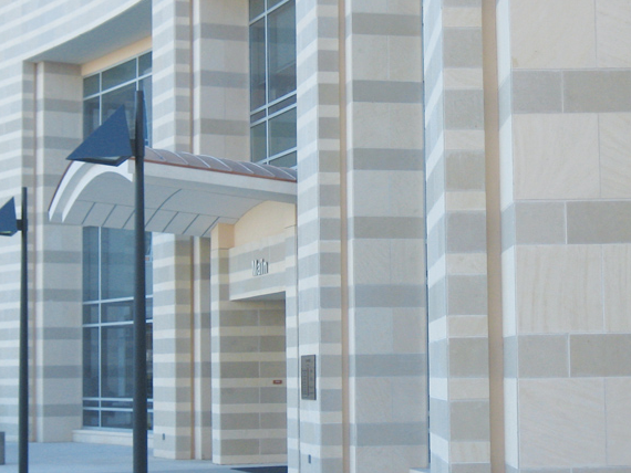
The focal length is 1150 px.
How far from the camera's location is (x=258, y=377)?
68.8 feet

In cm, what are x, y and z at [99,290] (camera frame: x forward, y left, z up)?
(2864, 534, -133)

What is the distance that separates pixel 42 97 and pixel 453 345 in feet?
74.0

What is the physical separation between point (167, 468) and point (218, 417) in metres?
1.27

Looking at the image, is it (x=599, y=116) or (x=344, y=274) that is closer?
(x=599, y=116)

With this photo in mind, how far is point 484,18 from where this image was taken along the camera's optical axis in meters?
9.24

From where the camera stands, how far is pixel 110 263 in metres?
28.4

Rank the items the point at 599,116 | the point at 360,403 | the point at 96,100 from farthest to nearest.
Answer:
the point at 96,100 > the point at 360,403 > the point at 599,116

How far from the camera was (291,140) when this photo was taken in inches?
809

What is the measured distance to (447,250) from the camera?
8927 mm

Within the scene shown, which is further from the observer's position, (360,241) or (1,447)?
(1,447)

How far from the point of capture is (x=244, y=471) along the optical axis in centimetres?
1956

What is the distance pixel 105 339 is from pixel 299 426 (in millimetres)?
12040

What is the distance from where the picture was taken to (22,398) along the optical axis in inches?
585

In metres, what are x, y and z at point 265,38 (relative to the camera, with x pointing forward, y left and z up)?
(21.92, 0.95, 3.77)

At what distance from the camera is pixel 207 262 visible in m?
22.5

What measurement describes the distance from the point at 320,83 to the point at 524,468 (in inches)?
364

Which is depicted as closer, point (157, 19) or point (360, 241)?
point (360, 241)

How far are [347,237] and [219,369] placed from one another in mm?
5628

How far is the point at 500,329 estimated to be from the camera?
8941 millimetres

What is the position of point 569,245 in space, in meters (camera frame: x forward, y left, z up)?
(8.35, -1.86, -0.07)

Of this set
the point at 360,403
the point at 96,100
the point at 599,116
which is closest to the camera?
the point at 599,116

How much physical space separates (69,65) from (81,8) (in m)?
3.12
